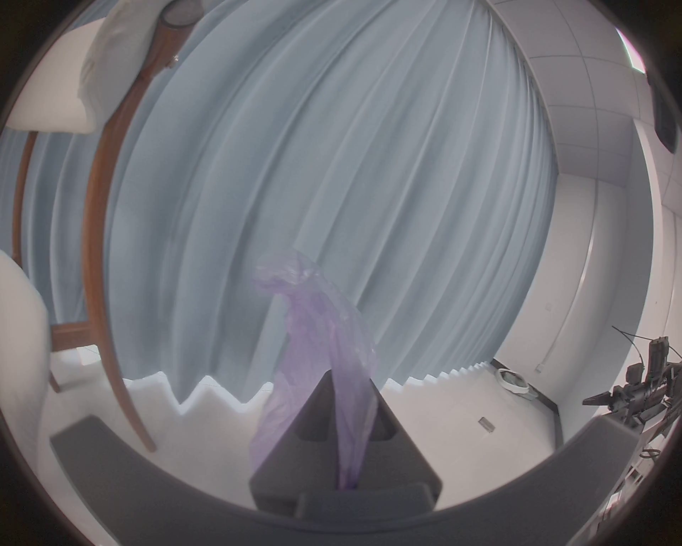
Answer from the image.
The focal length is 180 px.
The camera's distance to the surface at column 493, row 368 comes out to 1505mm.
The estimated depth of the surface at column 205, row 376 from the camera is 477mm.
Between the surface at column 205, row 286 and the surface at column 427, row 328, the one more in the foreground is the surface at column 205, row 286.
The nearer to the camera, of the surface at column 404, row 287 and the surface at column 342, row 261, is the surface at column 342, row 261.
In this image, the depth of the surface at column 216, row 383 is roughly 480mm.
The distance from the surface at column 493, row 368 to the surface at column 342, row 261 is 2247mm.
